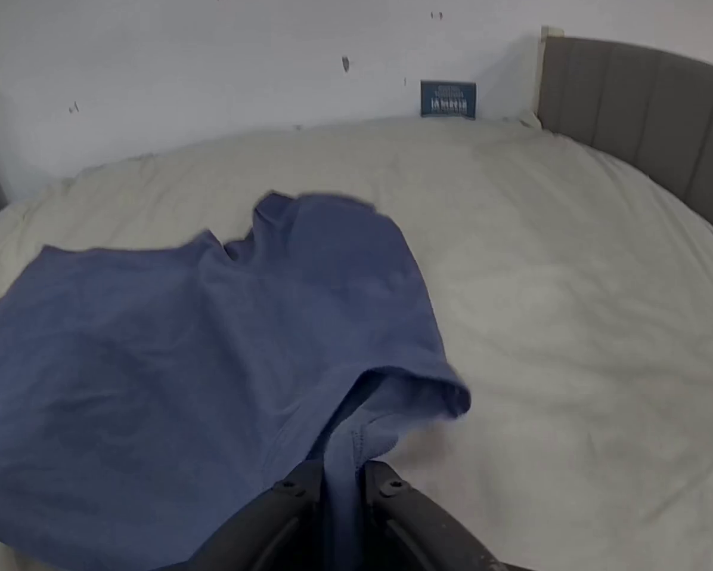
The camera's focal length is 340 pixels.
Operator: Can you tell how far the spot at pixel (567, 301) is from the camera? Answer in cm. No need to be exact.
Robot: 28
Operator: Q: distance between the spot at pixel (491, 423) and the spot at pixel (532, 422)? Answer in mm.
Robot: 31
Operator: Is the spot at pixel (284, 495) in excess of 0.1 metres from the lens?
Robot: no
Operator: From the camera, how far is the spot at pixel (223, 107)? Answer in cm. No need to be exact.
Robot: 93
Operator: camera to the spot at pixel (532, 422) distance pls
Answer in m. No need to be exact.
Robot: 0.20
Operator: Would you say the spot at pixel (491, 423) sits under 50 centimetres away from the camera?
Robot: yes
